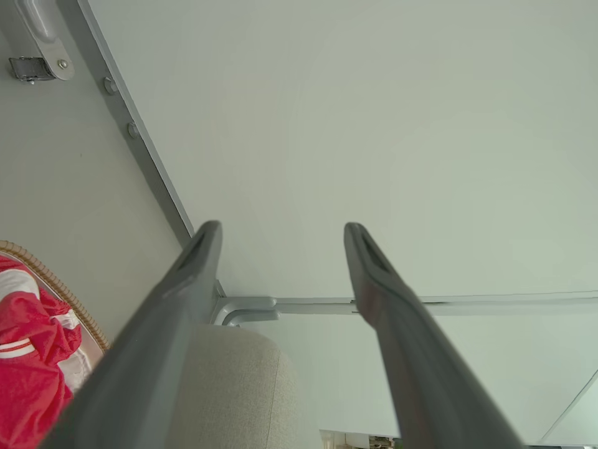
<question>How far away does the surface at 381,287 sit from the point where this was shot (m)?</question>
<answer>Roughly 0.077 m from the viewpoint.</answer>
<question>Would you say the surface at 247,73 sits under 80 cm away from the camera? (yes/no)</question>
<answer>Yes.</answer>
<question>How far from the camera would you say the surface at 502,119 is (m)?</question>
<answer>Approximately 0.520 m.</answer>
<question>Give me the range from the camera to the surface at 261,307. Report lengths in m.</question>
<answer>The depth is 0.928 m.</answer>
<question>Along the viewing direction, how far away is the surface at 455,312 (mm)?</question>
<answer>863 mm from the camera.</answer>
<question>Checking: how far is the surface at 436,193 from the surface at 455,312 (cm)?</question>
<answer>About 40.8 cm, straight-line.</answer>
